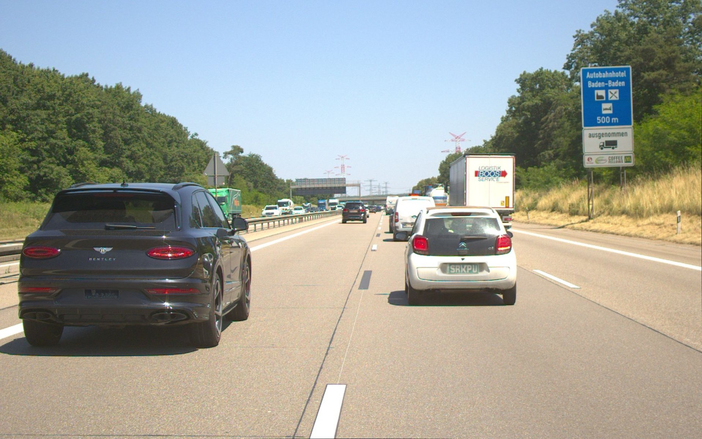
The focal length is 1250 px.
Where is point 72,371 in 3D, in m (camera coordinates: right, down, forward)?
(-2.46, 1.38, 11.16)

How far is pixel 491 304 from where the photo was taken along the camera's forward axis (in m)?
18.3

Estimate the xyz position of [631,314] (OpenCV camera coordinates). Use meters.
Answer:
(3.71, 1.30, 16.41)

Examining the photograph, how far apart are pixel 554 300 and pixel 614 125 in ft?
191

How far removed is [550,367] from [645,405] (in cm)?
220

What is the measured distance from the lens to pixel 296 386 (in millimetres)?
10247

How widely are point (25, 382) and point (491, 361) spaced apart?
4.27 meters

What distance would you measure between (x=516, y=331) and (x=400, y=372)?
3.66m

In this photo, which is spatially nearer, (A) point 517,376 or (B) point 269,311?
(A) point 517,376

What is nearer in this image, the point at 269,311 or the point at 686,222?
the point at 269,311

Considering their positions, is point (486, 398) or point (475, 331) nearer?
point (486, 398)

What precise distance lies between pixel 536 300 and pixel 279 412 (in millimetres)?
10415

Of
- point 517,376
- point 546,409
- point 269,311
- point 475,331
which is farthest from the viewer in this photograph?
point 269,311

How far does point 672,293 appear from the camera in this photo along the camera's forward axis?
20143 mm

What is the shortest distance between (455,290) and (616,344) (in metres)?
3.97

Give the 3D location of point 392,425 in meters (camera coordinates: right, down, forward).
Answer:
(0.29, 1.40, 8.40)

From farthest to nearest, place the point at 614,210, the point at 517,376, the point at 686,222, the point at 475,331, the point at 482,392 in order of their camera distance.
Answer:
the point at 614,210 > the point at 686,222 > the point at 475,331 > the point at 517,376 > the point at 482,392

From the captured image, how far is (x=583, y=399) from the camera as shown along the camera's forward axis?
9.45 m

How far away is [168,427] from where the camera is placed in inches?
330

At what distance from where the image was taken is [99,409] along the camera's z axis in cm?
913

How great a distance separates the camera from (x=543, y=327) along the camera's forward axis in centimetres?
1472

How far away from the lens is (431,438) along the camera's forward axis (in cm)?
794

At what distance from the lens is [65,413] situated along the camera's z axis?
886 centimetres
